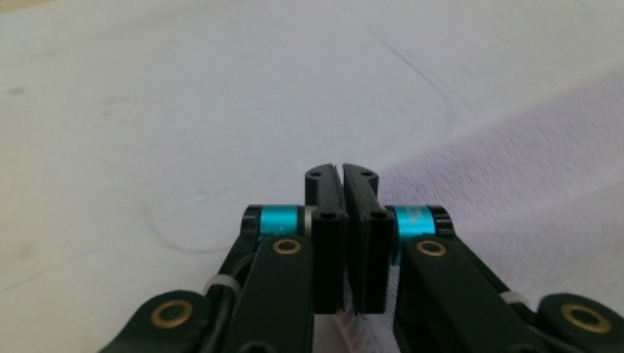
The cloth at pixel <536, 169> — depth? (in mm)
about 138 millimetres
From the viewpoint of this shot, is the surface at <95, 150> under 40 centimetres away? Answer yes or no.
yes
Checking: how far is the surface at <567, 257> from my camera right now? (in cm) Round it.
about 12 centimetres
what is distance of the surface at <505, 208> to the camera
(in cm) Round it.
about 13 centimetres
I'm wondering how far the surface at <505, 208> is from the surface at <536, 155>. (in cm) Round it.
about 3 centimetres
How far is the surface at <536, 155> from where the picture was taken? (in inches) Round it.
about 6 inches
